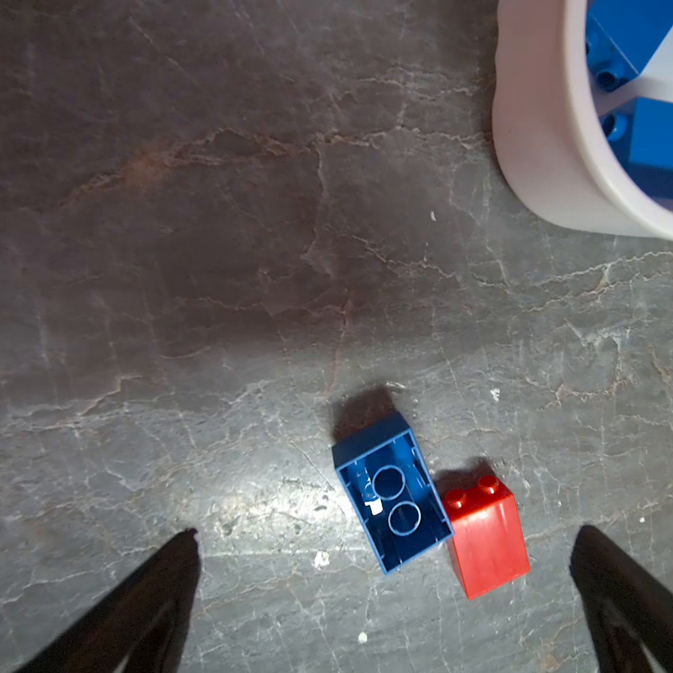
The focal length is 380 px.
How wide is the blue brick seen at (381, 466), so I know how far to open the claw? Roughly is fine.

0.03 meters

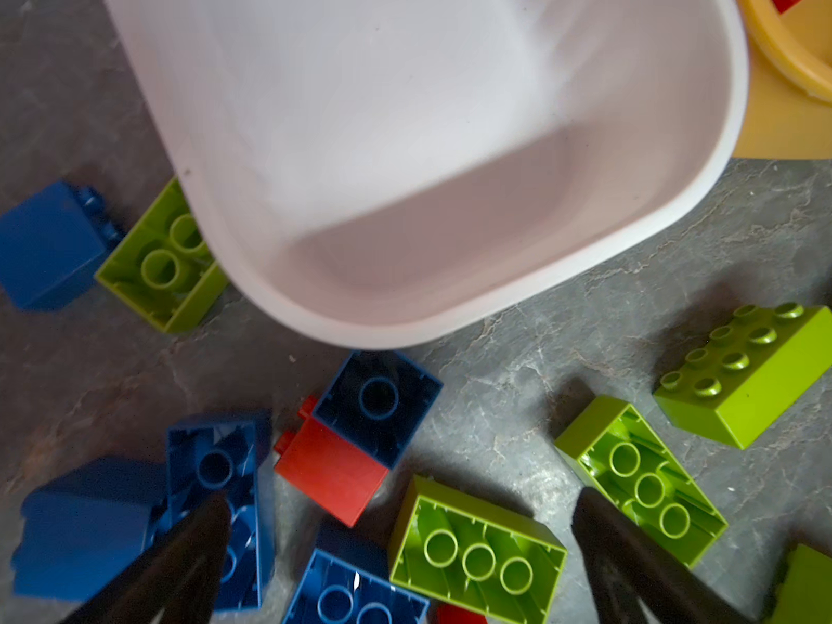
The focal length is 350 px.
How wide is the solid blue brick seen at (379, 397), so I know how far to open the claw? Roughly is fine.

0.03 meters

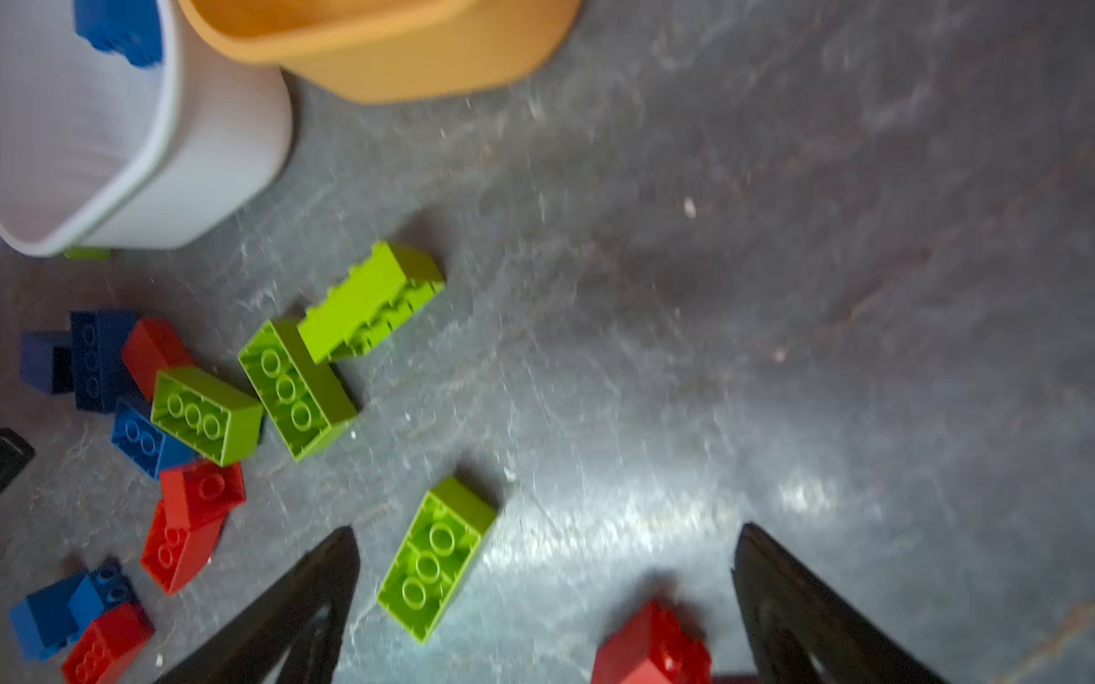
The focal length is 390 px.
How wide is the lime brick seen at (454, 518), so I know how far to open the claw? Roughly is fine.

0.03 meters

